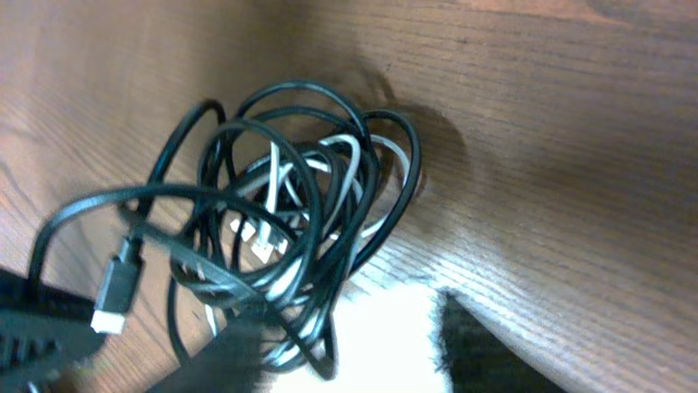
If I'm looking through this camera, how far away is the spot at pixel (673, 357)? ~126 mm
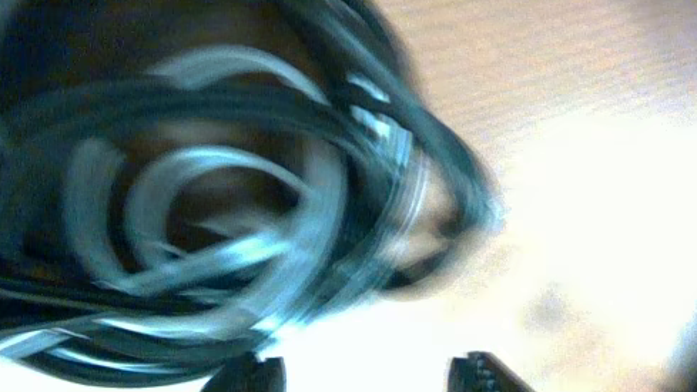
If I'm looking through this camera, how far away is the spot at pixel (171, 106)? ~95 mm
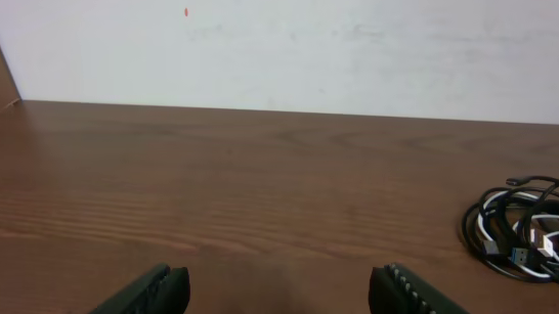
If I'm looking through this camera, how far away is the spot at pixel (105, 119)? ~580 mm
